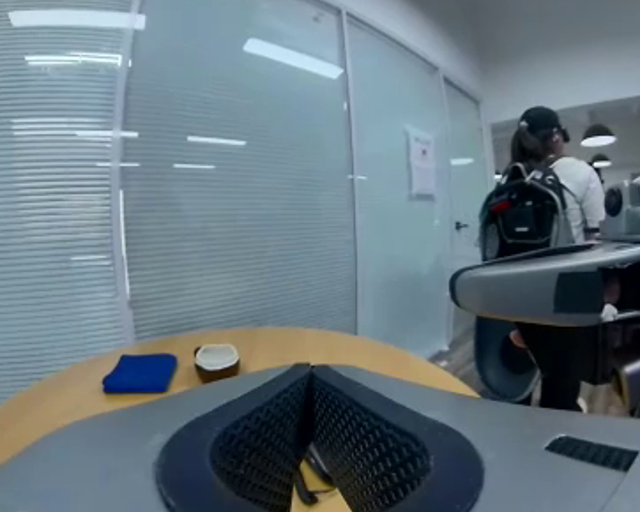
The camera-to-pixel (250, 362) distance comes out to 64 cm.
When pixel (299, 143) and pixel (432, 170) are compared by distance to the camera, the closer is pixel (299, 143).
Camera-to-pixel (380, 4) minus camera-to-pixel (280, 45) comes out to 38 cm.
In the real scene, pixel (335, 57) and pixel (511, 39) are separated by 249 cm, point to point.
